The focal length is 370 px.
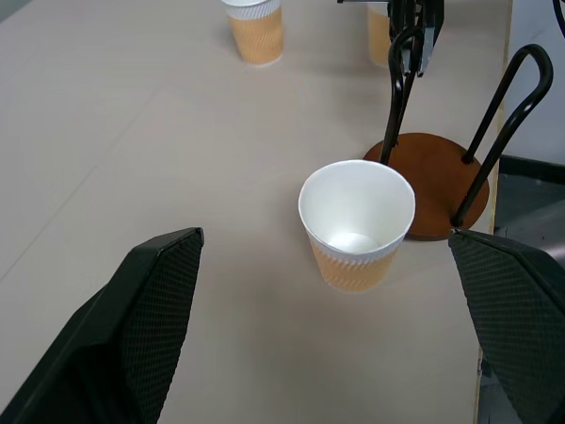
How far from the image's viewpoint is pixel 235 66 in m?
0.476

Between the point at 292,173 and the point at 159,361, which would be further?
the point at 292,173

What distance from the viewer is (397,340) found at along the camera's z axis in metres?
0.265

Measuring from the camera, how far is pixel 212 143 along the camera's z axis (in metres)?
0.404

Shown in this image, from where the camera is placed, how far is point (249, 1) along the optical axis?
0.434 meters

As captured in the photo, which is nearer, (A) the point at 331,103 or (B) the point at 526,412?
(B) the point at 526,412

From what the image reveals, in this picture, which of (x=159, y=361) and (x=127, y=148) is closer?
(x=159, y=361)

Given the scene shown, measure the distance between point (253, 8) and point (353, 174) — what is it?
0.860 ft

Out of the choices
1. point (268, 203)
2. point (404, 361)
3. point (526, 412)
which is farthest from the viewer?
point (268, 203)

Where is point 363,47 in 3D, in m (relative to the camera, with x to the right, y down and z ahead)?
(0.101, -0.205, 0.458)

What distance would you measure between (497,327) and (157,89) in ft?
1.575

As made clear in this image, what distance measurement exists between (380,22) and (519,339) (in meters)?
0.392

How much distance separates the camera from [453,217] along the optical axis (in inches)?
11.70

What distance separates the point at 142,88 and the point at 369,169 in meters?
0.358

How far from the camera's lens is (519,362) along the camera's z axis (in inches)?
2.88

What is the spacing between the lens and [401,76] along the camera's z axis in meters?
0.253

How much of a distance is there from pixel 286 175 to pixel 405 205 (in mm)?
151

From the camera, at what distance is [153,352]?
7.1cm

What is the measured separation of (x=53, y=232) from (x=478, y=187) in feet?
1.265

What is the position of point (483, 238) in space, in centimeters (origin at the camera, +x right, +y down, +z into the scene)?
(4.8, 0.6, 8.8)

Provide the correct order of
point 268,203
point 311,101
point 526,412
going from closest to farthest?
point 526,412 → point 268,203 → point 311,101

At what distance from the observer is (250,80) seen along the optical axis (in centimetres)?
45.6

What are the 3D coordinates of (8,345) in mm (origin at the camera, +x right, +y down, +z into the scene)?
(-229, 111, 307)
